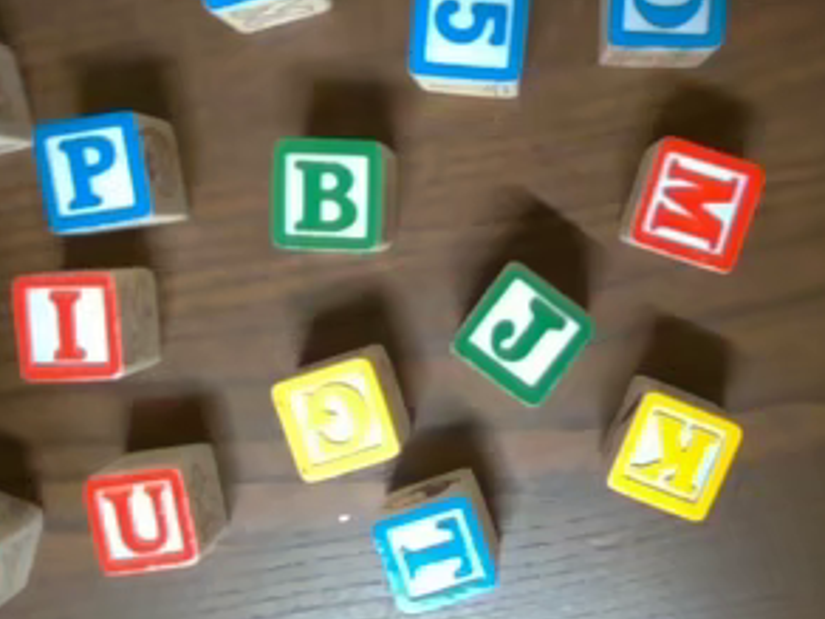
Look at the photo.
Would tapping the yellow block at (673, 459) from the right move it closer to the middle of the image? Yes.
To shove the yellow block at (673, 459) toward the middle of the image, which side of it do you press on, left or right? Right.
